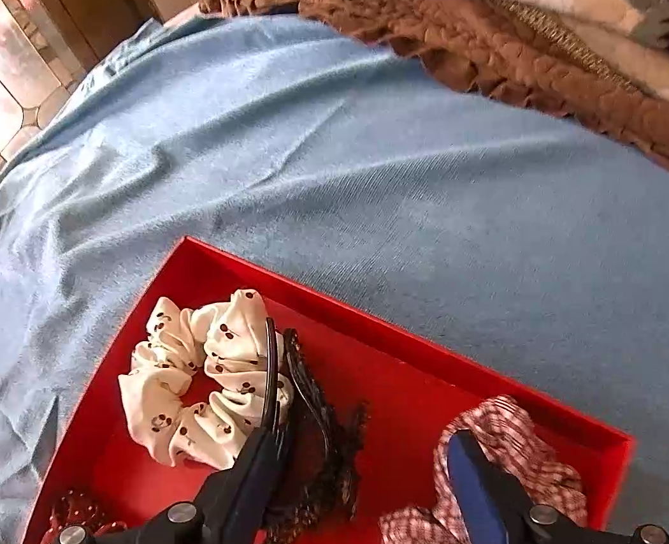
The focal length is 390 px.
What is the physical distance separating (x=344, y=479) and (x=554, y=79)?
0.955 ft

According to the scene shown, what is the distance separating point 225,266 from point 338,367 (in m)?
0.08

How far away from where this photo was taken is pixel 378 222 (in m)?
0.22

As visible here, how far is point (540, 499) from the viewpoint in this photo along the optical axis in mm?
107

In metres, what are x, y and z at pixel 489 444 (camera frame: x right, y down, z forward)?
(0.055, 0.060, 0.121)

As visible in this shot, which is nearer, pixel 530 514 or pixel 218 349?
pixel 530 514

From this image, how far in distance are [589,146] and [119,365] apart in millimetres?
330

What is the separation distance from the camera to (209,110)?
0.32 m

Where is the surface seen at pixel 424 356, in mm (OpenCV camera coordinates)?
(37, 35, 156)

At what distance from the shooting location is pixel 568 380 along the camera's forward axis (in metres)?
0.16

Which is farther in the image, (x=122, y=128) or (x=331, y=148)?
(x=122, y=128)

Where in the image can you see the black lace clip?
(316, 437)

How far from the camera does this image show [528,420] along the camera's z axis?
0.398ft

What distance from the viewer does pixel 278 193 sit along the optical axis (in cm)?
24.4

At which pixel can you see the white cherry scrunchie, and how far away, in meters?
[201, 378], 0.174 meters

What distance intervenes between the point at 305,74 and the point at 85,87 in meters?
0.38

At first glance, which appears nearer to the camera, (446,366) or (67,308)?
(446,366)

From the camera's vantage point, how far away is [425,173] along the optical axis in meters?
0.23

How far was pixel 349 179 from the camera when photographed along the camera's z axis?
0.784 ft
